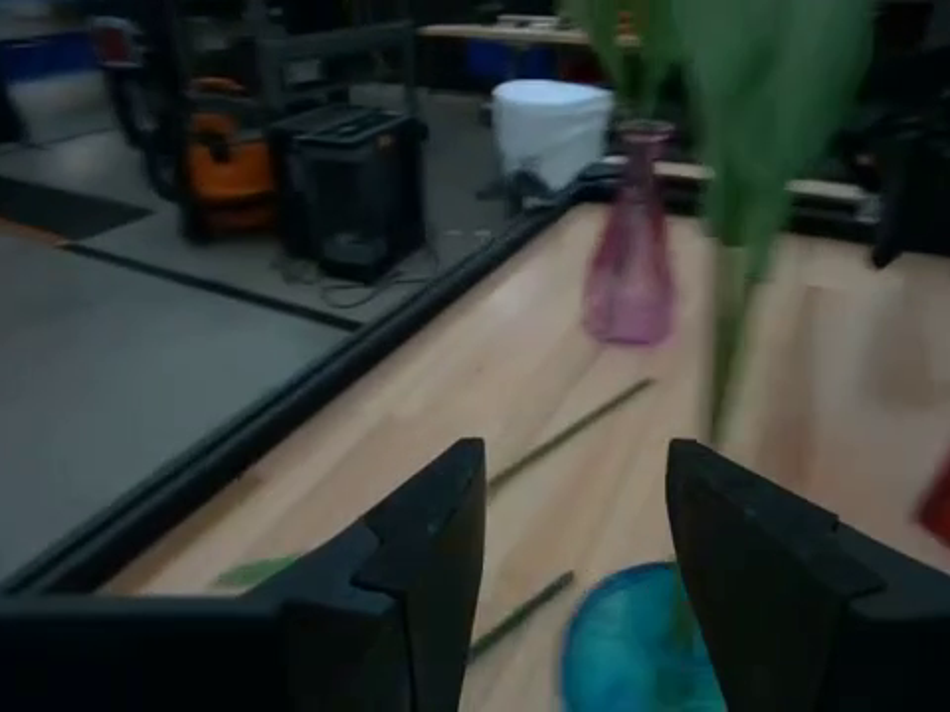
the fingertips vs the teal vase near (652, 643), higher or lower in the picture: higher
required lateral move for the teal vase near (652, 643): right
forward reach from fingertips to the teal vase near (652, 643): 3.6 centimetres
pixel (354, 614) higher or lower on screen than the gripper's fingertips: lower
